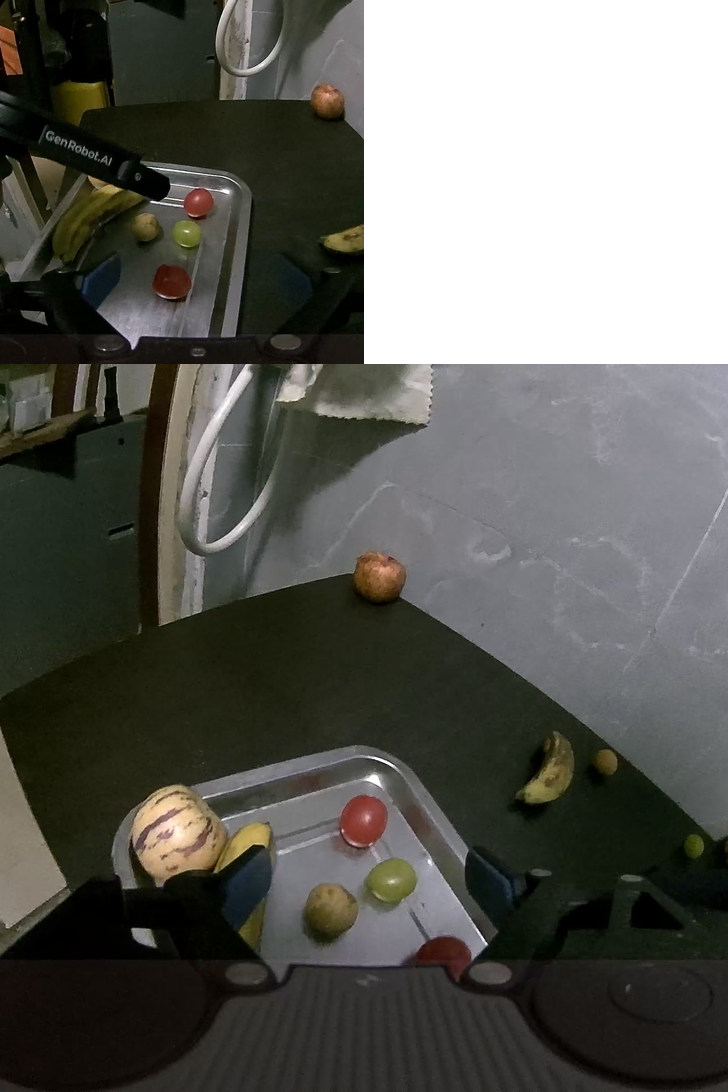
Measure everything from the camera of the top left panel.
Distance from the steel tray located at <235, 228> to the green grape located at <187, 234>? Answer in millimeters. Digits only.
51
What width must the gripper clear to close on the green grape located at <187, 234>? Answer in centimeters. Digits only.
2.9
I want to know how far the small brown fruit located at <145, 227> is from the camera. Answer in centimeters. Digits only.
28.5
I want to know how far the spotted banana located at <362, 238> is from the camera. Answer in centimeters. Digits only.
26.6
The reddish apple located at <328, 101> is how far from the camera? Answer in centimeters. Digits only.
48.3
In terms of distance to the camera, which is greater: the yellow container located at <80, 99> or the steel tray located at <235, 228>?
yellow container
